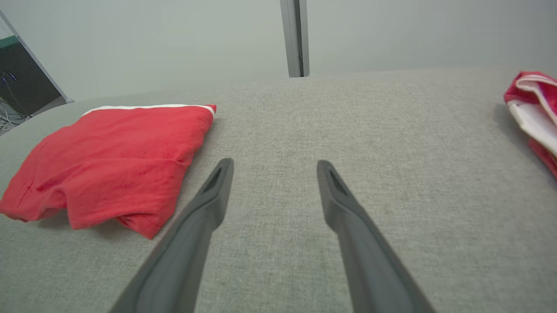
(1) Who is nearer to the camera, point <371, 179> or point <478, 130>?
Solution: Point <371, 179>.
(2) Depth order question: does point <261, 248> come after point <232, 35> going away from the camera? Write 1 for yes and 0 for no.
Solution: 0
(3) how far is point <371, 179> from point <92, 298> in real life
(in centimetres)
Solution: 21.4 centimetres or so.
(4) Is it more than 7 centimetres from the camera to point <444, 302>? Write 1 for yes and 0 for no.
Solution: 1
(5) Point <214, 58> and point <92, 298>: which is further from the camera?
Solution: Point <214, 58> is the more distant one.
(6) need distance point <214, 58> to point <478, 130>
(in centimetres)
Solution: About 66.4 centimetres apart.
